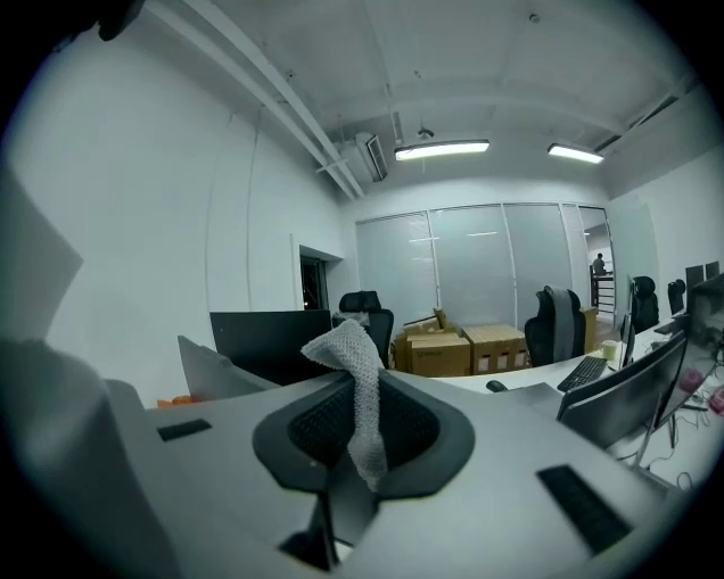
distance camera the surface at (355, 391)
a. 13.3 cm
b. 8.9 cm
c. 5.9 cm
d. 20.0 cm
b
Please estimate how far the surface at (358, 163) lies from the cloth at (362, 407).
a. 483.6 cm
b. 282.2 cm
b
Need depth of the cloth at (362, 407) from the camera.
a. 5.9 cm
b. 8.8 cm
b
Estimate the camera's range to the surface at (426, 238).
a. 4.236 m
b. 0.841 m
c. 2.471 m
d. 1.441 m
c
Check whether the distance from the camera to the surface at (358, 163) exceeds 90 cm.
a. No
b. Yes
b
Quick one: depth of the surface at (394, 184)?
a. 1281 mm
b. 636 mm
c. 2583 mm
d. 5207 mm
c
